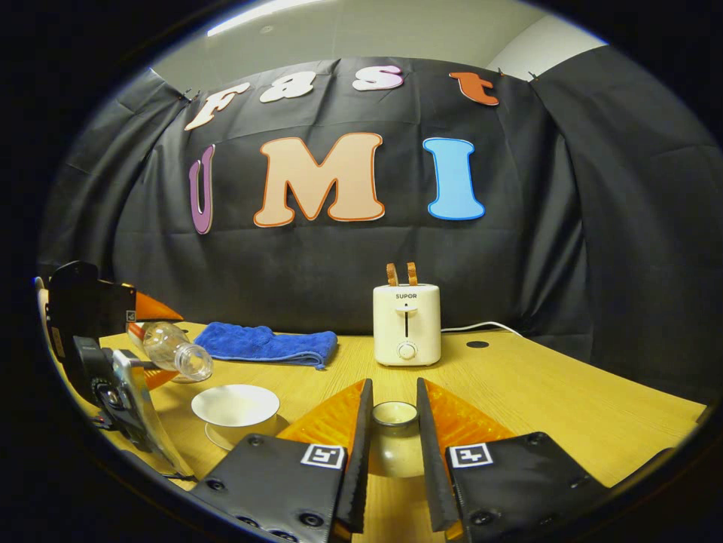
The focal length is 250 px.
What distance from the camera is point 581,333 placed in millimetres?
470

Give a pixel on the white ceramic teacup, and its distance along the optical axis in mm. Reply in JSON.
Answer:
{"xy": [235, 405], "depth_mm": 178}

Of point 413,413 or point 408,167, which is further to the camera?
point 408,167

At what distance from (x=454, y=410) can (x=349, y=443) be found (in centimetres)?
5.5

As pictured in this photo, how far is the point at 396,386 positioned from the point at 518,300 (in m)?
0.495

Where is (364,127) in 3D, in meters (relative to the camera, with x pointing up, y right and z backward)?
(0.526, -0.008, -0.660)

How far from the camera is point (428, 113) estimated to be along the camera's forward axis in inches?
25.42

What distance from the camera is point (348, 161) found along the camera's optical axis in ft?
2.171

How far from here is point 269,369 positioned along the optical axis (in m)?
0.421

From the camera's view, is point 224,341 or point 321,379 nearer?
point 321,379

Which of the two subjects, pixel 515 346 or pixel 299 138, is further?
pixel 299 138

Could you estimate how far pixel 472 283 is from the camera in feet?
2.086

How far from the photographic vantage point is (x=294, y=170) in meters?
0.665

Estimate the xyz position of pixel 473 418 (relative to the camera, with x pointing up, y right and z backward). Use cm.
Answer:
(-7.7, 4.8, -8.4)

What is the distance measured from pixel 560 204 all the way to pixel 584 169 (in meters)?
0.170

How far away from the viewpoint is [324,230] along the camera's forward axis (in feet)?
2.237

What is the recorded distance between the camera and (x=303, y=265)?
0.693m

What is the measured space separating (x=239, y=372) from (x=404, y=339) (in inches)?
12.93
